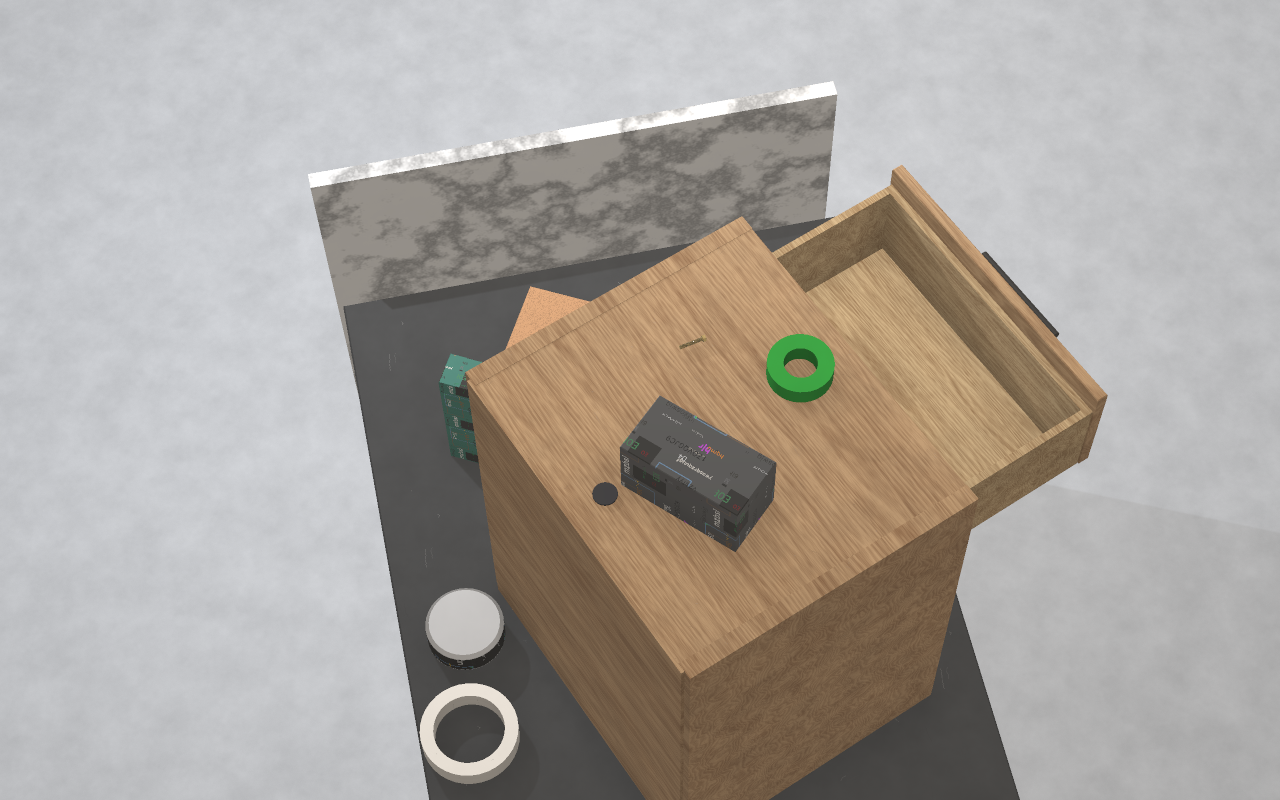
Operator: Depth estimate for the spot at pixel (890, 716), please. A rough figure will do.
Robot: 2.5 m
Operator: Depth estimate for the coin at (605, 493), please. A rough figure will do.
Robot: 2.1 m
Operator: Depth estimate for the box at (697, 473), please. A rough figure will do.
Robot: 2.0 m
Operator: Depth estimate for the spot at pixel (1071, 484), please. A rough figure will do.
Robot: 3.4 m
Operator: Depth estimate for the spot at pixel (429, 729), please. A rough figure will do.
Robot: 2.5 m
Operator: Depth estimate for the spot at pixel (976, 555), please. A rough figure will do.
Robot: 3.4 m
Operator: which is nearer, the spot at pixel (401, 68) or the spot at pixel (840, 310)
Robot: The spot at pixel (840, 310)
